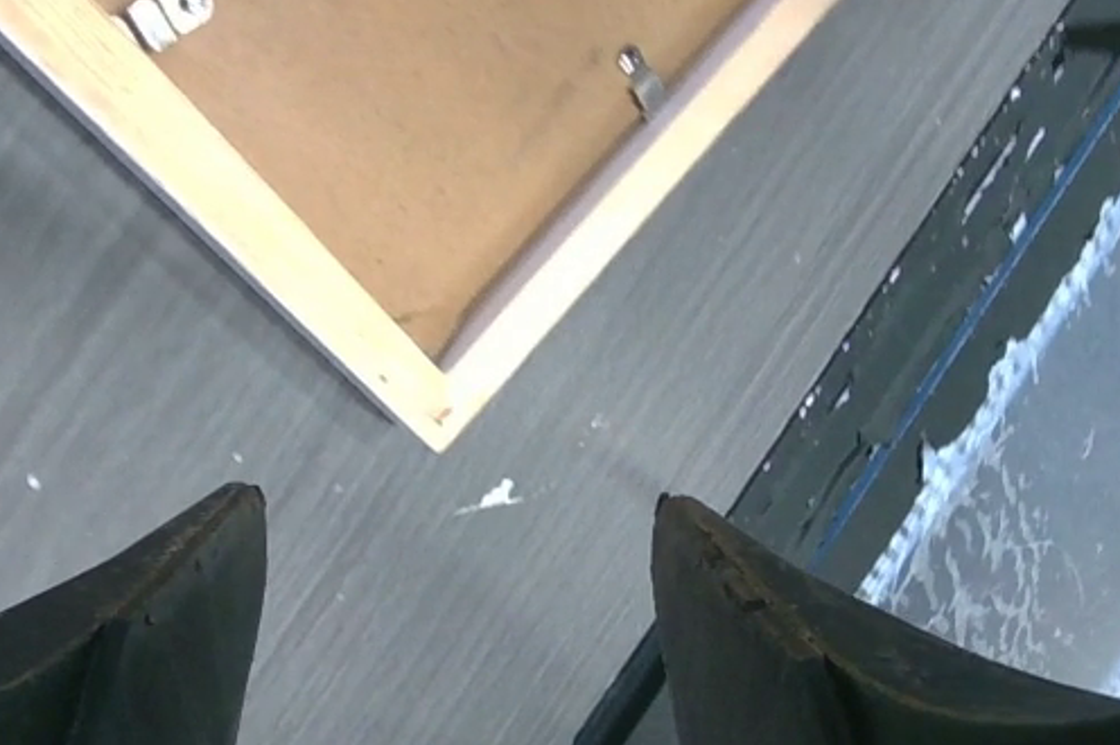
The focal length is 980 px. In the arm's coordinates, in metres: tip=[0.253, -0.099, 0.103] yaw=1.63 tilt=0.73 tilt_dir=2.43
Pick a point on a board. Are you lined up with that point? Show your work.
Board: at (396, 136)
Spot straight below the gripper: (242, 342)
Offset right in the image ≈ 0.036 m
Offset up in the image ≈ 0.045 m
Image right, in the arm's axes = (cos(yaw), sin(yaw)) = (cos(1.63), sin(1.63)) = (-0.059, 0.998)
Image up, in the arm's axes = (-sin(yaw), cos(yaw)) = (-0.998, -0.059)
Move = offset right * image right + offset up * image up = 0.036 * (-0.059, 0.998) + 0.045 * (-0.998, -0.059) = (-0.047, 0.033) m
New position = tip + move = (0.253, -0.099) + (-0.047, 0.033) = (0.206, -0.066) m
Distance to move = sqrt((-0.047)^2 + 0.033^2) = 0.057 m
Lined up (within 0.02 m)? 0.057 >= 0.02, so no
